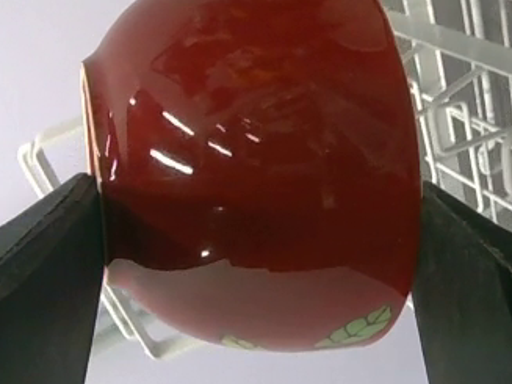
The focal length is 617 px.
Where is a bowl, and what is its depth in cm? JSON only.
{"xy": [254, 129], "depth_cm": 12.6}
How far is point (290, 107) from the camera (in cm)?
12.7
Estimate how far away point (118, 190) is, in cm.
13.4
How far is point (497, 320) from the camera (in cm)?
9.0
